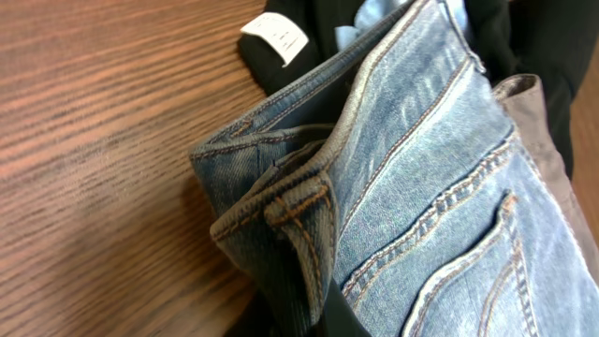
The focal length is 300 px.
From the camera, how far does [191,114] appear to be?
0.170m

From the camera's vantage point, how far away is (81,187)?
14.2 centimetres

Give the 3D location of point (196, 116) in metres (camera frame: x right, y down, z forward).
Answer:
(-0.057, -0.029, 0.171)

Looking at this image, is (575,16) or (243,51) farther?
(575,16)

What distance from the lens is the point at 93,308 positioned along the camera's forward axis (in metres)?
0.138

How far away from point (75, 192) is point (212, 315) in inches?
3.61

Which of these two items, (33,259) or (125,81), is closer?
(33,259)

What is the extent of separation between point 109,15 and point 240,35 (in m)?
0.071

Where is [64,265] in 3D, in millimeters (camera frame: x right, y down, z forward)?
(-104, 44, 135)

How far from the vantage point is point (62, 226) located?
13.6 cm

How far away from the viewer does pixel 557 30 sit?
243 millimetres

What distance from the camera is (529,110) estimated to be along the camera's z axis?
236mm

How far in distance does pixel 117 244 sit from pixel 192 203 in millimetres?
39

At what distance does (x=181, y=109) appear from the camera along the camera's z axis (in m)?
0.168

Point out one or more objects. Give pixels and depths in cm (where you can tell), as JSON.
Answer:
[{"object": "blue jeans", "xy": [422, 187]}, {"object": "black cloth", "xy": [318, 27], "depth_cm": 19.2}]

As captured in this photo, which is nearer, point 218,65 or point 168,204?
point 168,204

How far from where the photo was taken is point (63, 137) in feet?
0.462

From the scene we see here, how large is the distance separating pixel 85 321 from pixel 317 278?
0.125 metres
